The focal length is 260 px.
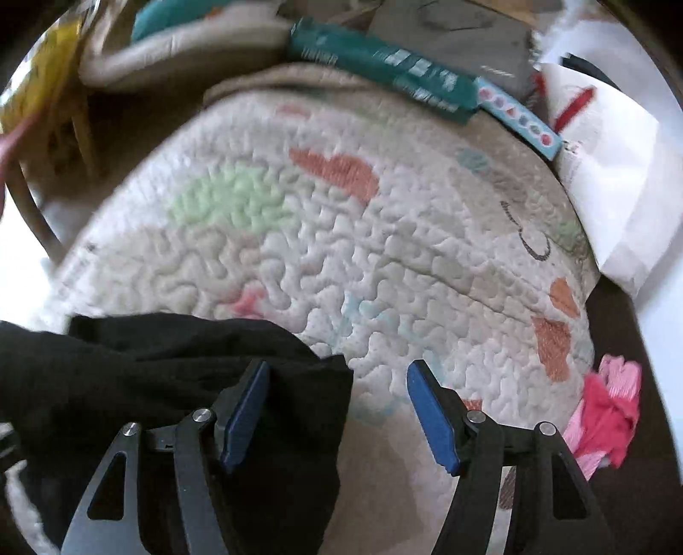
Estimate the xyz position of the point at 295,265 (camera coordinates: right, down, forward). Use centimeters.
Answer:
(-3.0, -2.0, 18.6)

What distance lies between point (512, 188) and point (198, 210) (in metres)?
0.46

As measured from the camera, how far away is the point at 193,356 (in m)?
0.12

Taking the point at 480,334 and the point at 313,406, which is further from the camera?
the point at 480,334

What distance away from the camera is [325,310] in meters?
0.18

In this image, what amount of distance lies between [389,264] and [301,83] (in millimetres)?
317

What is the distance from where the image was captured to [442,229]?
247 mm

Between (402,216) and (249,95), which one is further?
(249,95)

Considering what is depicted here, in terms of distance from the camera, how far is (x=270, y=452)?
109 mm

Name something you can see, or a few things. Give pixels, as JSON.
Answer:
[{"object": "pants", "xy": [150, 384]}, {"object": "pink cloth", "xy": [606, 410]}]

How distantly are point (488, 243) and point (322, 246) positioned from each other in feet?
0.65

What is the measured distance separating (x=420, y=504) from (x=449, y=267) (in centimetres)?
20.2

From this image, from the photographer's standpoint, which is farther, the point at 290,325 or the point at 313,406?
the point at 290,325

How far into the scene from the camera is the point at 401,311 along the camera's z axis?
0.20 m

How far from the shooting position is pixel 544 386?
0.21 metres

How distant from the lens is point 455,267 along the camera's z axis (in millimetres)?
224

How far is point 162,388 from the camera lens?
9.9 cm

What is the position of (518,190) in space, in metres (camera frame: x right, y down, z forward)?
(0.315, -0.182, 0.351)
